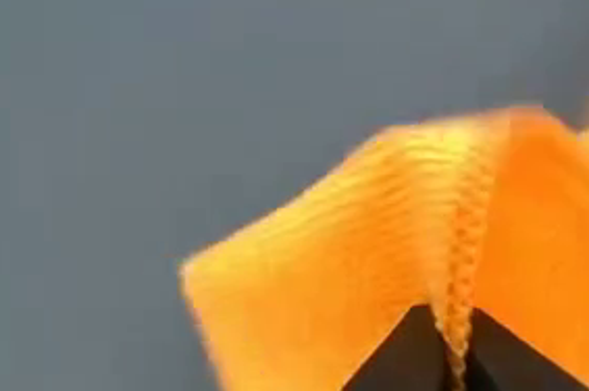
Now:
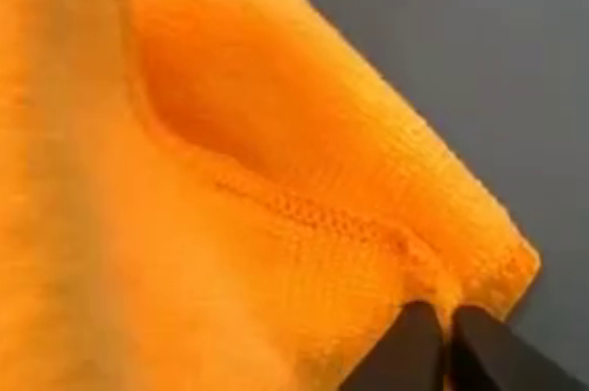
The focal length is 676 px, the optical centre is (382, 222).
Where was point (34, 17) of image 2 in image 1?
out of view
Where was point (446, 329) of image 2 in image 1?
on the gripper
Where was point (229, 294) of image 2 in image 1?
out of view
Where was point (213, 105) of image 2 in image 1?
out of view
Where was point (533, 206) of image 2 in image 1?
out of view
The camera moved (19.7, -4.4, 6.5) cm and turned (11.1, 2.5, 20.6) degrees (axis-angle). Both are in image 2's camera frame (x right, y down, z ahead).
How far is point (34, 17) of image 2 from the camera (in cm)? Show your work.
Same point in image 1: out of view, so can't triangulate
Depth ≈ 11.2 cm
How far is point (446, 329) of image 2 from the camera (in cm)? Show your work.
Same point in image 1: it moves with the camera, so can't triangulate
Depth ≈ 10.4 cm
